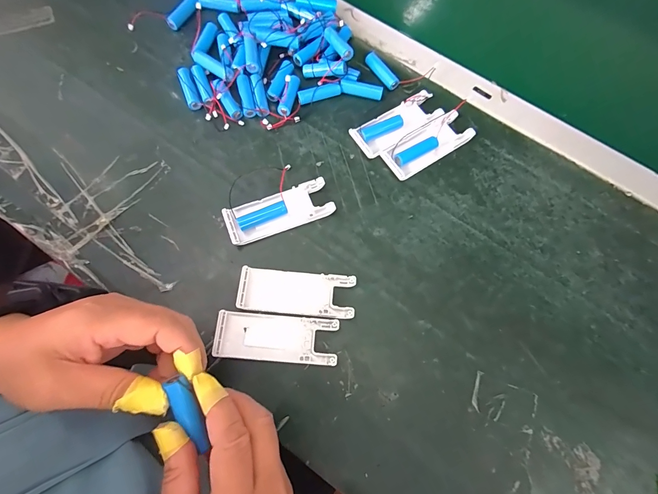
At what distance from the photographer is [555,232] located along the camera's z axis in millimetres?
353

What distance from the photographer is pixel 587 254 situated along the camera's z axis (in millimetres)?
346

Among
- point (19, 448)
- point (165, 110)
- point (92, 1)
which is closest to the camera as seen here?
point (19, 448)

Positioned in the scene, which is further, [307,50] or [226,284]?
[307,50]

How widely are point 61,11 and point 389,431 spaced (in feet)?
1.945

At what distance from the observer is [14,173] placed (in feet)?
1.128

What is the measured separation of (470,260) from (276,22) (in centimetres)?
35.4

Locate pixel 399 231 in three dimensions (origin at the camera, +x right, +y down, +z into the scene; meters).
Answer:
(0.072, -0.016, 0.348)

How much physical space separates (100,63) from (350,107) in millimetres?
290

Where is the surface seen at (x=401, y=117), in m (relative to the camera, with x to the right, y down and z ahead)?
(0.081, -0.144, 0.376)

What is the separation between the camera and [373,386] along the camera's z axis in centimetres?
29.9

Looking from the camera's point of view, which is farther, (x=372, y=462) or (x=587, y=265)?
(x=587, y=265)

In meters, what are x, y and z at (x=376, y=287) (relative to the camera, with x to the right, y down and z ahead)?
(0.046, 0.039, 0.329)

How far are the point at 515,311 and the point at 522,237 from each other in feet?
0.256

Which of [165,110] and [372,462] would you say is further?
[165,110]

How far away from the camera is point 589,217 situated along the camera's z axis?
0.360m

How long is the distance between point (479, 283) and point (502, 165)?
14.1 cm

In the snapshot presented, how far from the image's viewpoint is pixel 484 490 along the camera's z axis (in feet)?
0.912

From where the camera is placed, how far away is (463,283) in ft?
1.092

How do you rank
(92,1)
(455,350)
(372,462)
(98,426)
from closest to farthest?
(98,426), (372,462), (455,350), (92,1)

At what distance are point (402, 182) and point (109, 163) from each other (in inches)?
12.06

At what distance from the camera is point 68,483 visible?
21.3cm

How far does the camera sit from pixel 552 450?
0.946 ft
